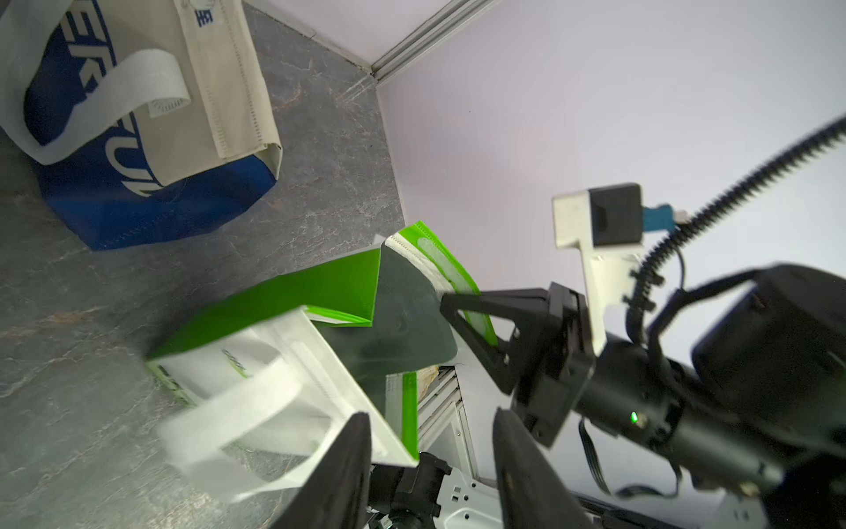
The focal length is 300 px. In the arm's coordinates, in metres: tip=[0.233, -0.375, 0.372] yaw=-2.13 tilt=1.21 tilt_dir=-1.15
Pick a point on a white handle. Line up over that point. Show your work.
White handle: at (145, 80)
Where the gripper would land: (118, 413)
Offset right in the picture ≈ -0.085 m, after correcting for the viewing angle (in raw pixels, the point is right of the landing spot)
Offset up in the picture ≈ 0.163 m
Picture right, in the arm's axes = (cos(yaw), sin(yaw)) = (cos(-2.13), sin(-2.13)) = (-0.531, -0.848)
Picture up, in the arm's axes = (-sin(yaw), cos(yaw)) = (0.848, -0.531)
Move = offset right × picture right + offset up × picture up = -0.085 × (-0.531, -0.848) + 0.163 × (0.848, -0.531) = (0.183, -0.014) m
New position = tip + move = (0.233, -0.375) + (0.183, -0.014) = (0.416, -0.389) m
Distance to move = √(0.183² + (-0.014)²) = 0.184 m
Lined up before moving (within 0.02 m)? 0.184 ≥ 0.02, so no
